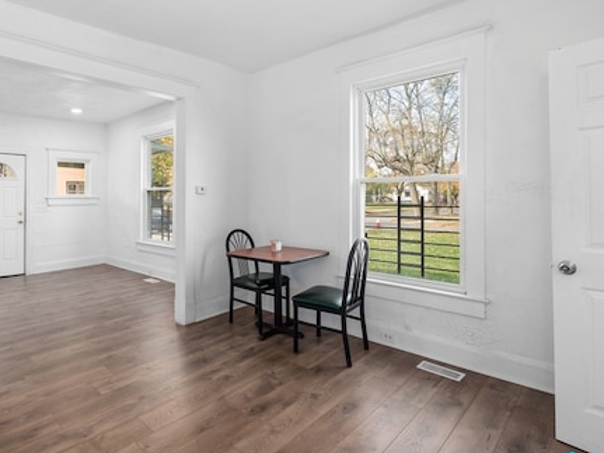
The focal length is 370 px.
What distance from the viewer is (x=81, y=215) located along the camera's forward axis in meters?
6.52

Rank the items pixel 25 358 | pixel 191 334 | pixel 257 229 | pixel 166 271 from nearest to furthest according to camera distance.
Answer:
pixel 25 358 < pixel 191 334 < pixel 257 229 < pixel 166 271

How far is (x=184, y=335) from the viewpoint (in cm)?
343

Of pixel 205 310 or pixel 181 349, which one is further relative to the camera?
pixel 205 310

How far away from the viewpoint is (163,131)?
5708 mm

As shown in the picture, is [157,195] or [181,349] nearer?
[181,349]

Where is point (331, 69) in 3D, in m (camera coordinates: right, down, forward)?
(0.26, -1.56, 3.70)

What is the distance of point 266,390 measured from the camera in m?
2.54

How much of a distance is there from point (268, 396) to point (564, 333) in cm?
175

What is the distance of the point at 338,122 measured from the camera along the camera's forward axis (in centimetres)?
367

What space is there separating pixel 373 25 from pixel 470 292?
7.75ft

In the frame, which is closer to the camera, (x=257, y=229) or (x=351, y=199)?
(x=351, y=199)

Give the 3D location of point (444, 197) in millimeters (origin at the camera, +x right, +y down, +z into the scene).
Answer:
(1153, -250, 3294)

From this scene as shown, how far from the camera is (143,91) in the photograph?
3363 mm

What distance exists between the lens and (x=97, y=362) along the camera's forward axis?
2.77 meters

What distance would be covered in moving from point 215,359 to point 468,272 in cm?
212

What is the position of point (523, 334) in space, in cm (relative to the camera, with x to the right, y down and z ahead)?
(151, 76, 288)

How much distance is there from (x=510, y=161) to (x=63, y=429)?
3421 mm

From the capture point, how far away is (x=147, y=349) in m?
3.06

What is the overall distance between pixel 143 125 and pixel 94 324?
3.74 metres

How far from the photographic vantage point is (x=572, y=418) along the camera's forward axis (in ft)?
7.37

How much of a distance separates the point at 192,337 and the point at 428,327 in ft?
6.87

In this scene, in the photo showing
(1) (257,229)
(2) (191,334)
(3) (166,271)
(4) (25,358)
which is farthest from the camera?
(3) (166,271)
